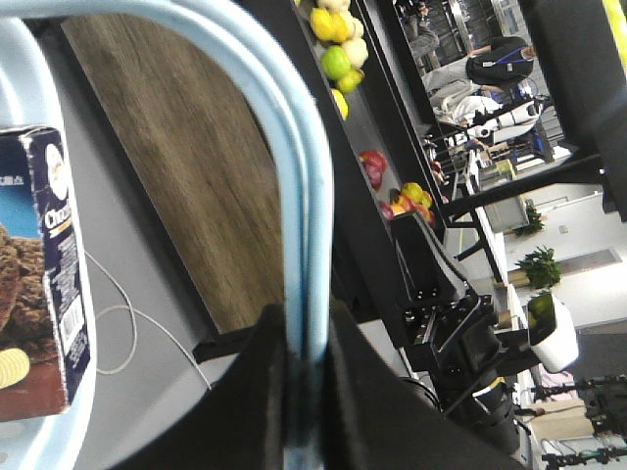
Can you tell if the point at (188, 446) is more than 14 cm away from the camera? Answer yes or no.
No
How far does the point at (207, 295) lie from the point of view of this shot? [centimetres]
142.2 cm
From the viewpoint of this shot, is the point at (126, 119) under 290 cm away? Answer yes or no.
Yes
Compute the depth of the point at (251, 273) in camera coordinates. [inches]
52.8 in
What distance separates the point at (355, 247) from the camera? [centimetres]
122.3 cm
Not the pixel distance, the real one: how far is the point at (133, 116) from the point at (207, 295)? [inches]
21.4 in
